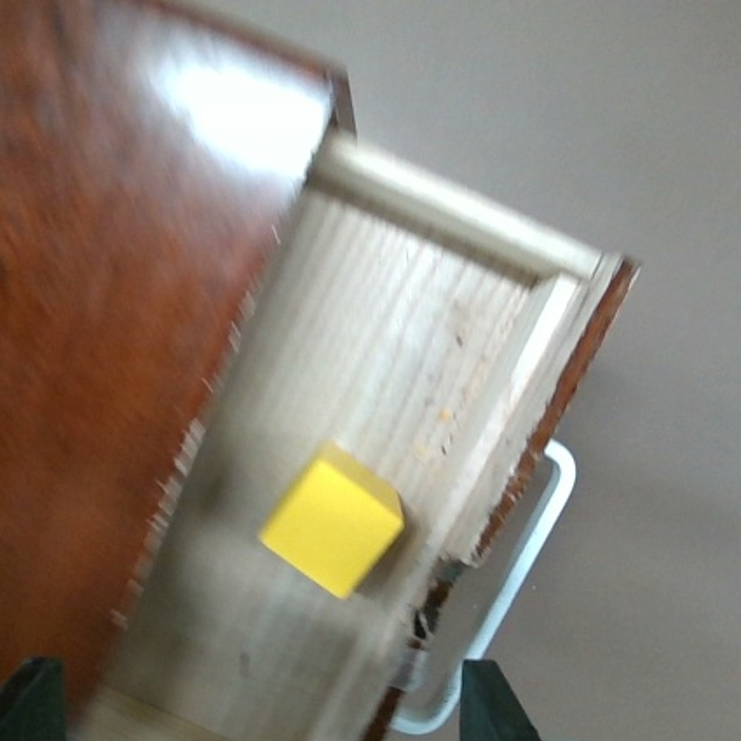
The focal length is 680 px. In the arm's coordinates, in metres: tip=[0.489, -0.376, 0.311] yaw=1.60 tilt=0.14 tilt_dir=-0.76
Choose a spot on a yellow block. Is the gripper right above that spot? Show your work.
Yellow block: pixel (333, 523)
Going straight down, the gripper lands at: (316, 503)
Gap right in the image ≈ 0.008 m
Gap up in the image ≈ -0.010 m
Image right, in the arm's axes = (cos(yaw), sin(yaw)) = (cos(1.60), sin(1.60)) = (-0.029, 1.000)
Image up, in the arm's axes = (-sin(yaw), cos(yaw)) = (-1.000, -0.029)
Move = gap right × image right + gap up × image up = 0.008 × (-0.029, 1.000) + (-0.010) × (-1.000, -0.029) = (0.010, 0.008) m
New position = tip + move = (0.489, -0.376) + (0.010, 0.008) = (0.499, -0.368) m
Length of the move = √(0.010² + 0.008²) = 0.013 m
Lined up (within 0.02 m)? 0.013 < 0.02, so yes
